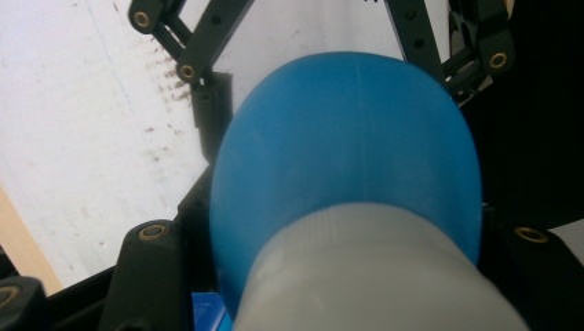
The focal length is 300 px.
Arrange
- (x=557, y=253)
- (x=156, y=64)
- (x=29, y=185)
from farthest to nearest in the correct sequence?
(x=29, y=185) > (x=156, y=64) > (x=557, y=253)

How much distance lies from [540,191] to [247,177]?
1.593ft

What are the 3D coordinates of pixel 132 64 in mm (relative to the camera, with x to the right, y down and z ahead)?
(-151, -96, 282)

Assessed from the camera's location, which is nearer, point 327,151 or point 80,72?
point 327,151

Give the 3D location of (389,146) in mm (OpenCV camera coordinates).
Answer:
(25, -5, 77)

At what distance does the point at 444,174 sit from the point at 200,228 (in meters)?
0.073

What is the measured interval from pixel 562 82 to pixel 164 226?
489 mm

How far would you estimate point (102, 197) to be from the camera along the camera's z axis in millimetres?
342

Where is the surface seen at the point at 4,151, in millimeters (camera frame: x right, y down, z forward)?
(-323, -17, 333)

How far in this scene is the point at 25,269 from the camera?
0.424m

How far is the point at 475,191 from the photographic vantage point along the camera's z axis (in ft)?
0.275

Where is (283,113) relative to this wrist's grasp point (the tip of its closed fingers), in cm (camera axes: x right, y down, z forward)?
(-1.2, -2.2, -3.2)

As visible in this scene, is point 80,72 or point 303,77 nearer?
point 303,77

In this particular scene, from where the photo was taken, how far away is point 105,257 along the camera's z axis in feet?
1.232

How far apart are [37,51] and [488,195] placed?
56.8cm

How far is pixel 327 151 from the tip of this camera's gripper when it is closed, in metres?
0.038

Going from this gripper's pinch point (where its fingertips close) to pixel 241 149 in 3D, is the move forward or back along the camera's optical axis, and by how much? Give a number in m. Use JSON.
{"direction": "back", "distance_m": 0.029}

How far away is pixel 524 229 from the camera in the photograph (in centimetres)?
8.2

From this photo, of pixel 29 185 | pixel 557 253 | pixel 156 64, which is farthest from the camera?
pixel 29 185

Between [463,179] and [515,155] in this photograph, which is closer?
[463,179]

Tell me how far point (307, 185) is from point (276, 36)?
0.716 ft

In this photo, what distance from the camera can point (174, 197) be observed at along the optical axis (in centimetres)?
33.1

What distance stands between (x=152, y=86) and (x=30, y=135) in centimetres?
16.0

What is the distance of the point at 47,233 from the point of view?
0.372 metres

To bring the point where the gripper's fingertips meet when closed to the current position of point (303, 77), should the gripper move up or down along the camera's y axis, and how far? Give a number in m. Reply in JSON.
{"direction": "up", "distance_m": 0.032}

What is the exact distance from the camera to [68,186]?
0.342 metres

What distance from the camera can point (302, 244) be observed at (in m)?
0.061
